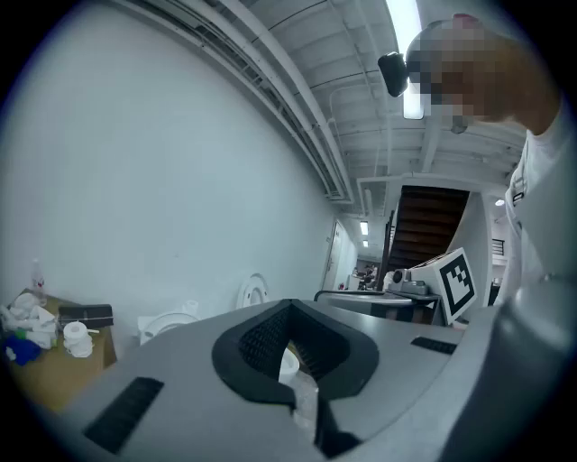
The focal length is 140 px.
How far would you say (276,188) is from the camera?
1.443 m

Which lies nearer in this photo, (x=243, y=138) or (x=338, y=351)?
(x=338, y=351)

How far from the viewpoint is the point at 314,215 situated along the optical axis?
226.7 centimetres

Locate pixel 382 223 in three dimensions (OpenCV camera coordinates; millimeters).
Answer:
(2556, -238, 3274)

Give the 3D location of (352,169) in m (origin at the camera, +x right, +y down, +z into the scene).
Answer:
(1.063, -1.047, 2.019)

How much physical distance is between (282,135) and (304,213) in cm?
108.4

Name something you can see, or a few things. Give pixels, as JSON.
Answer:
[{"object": "raised seat", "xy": [167, 323]}]

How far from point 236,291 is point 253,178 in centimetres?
104.5

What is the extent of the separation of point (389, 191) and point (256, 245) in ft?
8.126

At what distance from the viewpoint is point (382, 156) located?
1.562m

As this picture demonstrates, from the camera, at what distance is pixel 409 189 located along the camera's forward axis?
1.800 m

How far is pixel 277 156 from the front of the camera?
1.389m

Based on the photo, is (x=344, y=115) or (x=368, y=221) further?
(x=368, y=221)

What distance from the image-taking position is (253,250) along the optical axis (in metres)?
1.269

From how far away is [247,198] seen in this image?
115.1cm

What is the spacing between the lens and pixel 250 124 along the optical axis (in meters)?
1.040

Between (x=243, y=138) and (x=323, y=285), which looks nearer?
(x=243, y=138)

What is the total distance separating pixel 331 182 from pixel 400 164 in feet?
3.845
